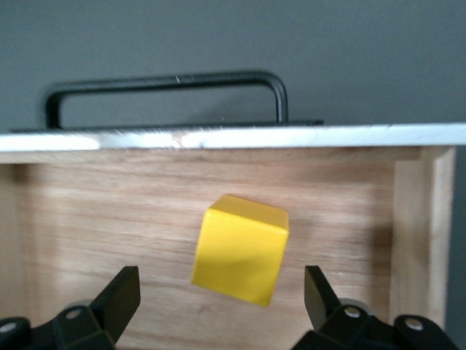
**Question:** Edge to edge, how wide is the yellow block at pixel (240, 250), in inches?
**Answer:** 2.0 inches

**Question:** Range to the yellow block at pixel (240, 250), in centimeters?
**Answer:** 16.7 centimeters

